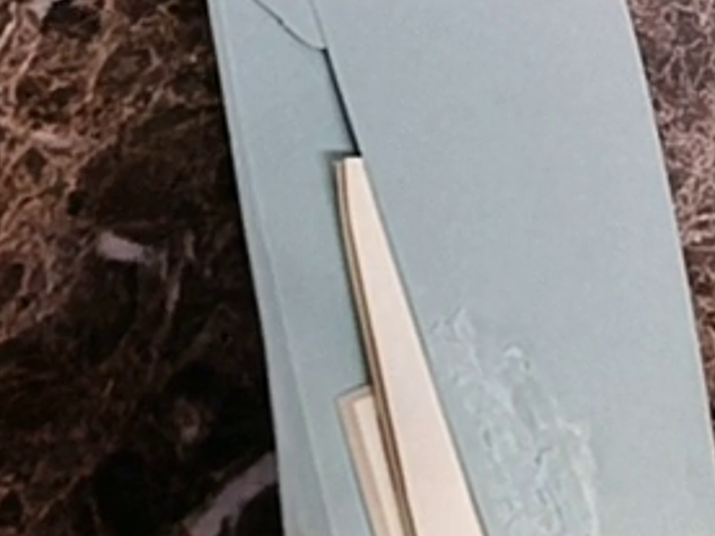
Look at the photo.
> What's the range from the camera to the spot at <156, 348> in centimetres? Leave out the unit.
12.4
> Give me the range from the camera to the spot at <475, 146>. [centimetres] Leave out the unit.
16.4
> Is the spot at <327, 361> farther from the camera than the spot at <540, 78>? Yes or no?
no
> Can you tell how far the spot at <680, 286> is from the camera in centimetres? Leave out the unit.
20.2
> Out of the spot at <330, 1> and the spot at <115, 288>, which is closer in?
spot at <115, 288>
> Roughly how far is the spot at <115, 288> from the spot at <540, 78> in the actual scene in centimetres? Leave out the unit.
10.0
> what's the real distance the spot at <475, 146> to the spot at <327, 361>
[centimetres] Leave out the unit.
5.2
